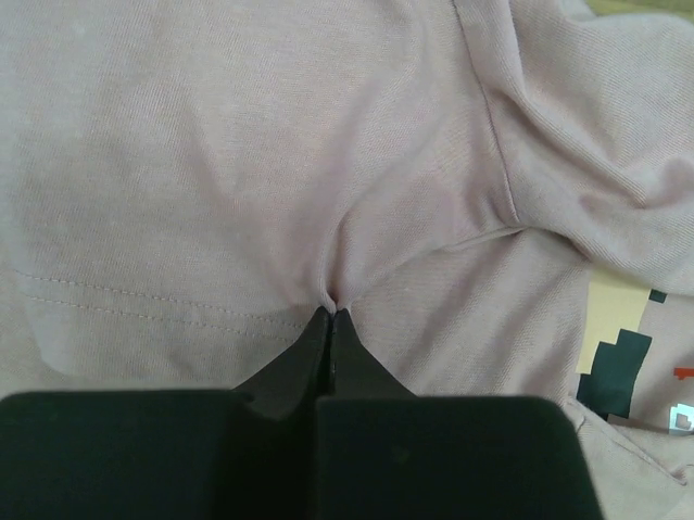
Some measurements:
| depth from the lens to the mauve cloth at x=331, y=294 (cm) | 14.3 |
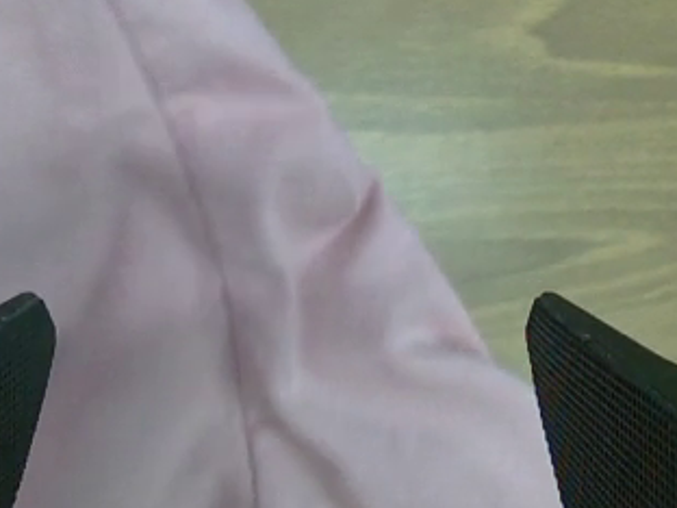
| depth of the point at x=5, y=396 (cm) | 12.8 |
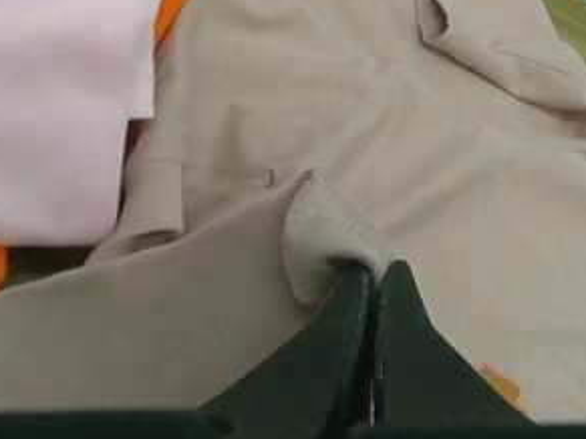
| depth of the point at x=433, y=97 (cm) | 36.3 |
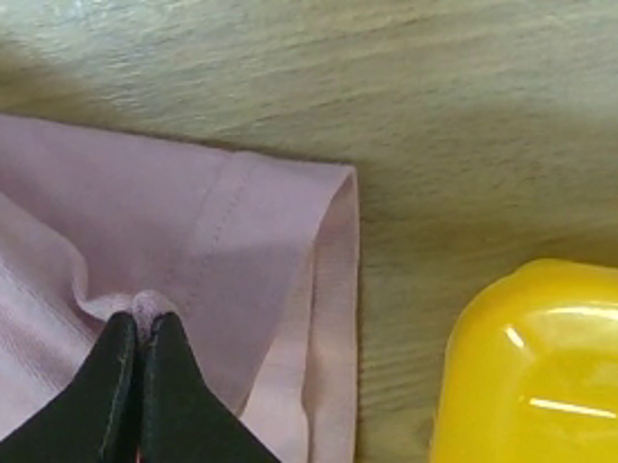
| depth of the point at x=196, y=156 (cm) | 20.4 |
